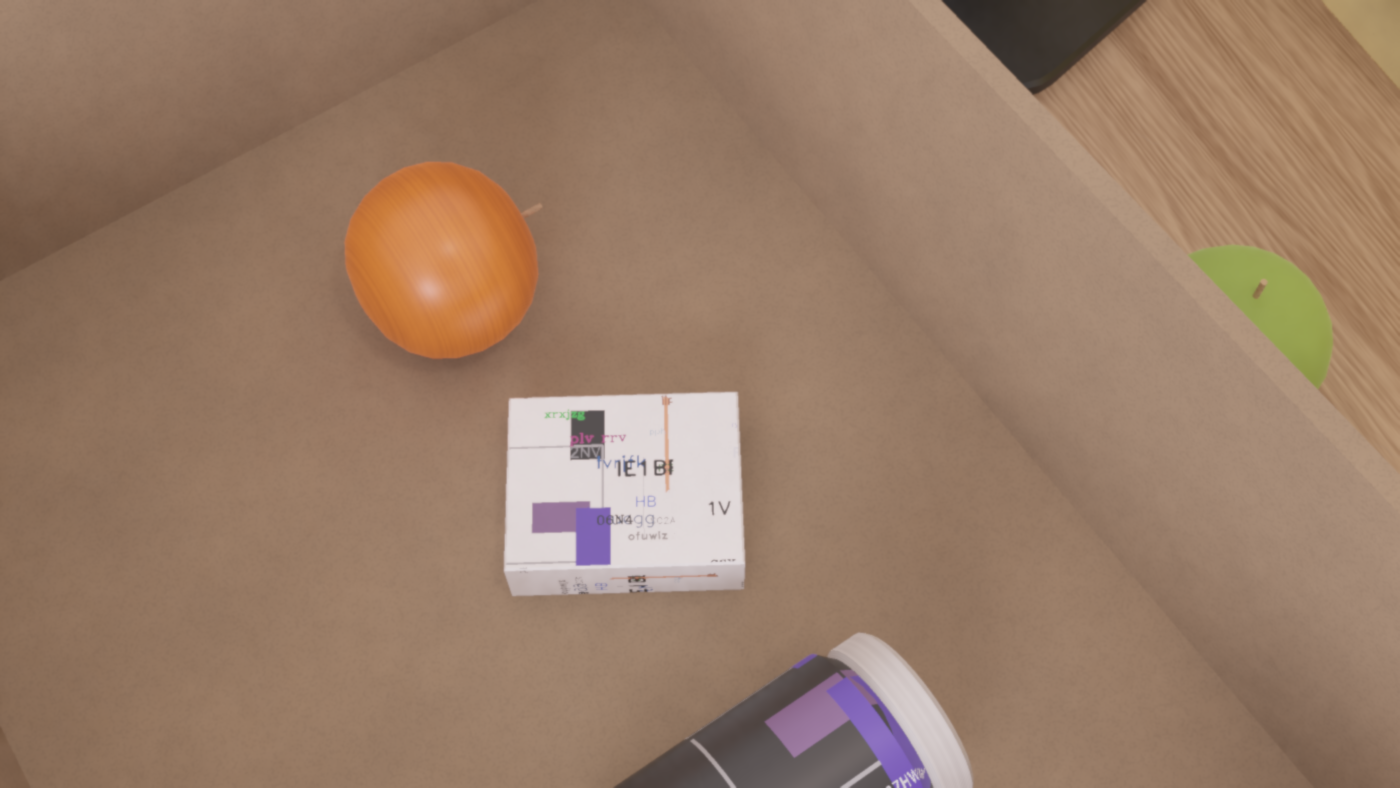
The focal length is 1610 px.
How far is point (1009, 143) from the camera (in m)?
0.525
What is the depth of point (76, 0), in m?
0.593
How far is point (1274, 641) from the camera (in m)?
0.548
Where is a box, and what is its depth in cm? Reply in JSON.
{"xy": [624, 494], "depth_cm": 60.4}
